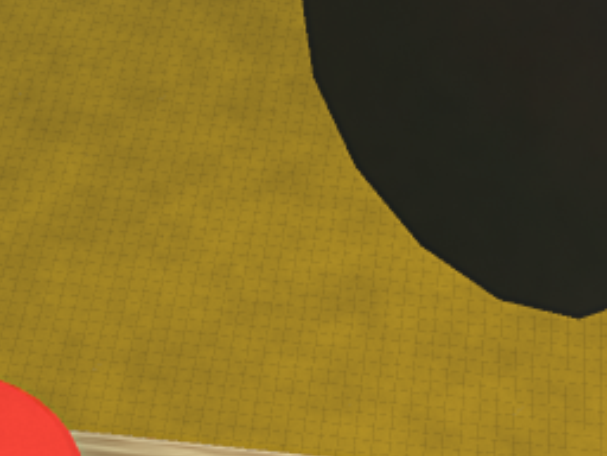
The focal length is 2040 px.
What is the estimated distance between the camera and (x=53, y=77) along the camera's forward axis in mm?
2015

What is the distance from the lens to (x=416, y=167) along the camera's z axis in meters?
0.436

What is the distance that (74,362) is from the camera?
68.68 inches

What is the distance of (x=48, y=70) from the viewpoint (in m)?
2.022
